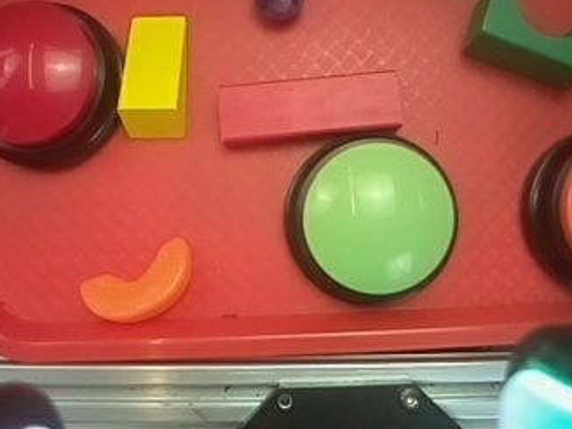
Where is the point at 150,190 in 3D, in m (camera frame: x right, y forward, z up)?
(-0.072, 0.306, 0.012)

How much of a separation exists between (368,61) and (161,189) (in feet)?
0.424

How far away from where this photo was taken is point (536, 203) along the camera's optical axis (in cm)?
29.0

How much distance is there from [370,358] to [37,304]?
17.8cm

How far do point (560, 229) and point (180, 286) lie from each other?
0.191 meters

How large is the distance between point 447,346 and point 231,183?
5.47 inches

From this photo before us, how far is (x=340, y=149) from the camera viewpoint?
28.7 cm

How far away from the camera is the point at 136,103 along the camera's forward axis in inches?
11.36

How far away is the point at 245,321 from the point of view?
0.300m

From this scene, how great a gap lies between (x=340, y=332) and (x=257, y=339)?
0.139 ft

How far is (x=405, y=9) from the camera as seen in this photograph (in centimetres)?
30.6

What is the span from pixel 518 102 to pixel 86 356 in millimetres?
263

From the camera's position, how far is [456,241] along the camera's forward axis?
0.284 metres

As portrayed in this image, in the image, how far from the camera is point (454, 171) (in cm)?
30.2

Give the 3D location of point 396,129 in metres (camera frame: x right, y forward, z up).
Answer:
(0.058, 0.302, 0.044)

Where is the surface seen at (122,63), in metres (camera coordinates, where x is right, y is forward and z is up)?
(-0.087, 0.304, 0.080)

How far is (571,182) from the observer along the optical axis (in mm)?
273

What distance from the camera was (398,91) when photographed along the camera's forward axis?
0.296m
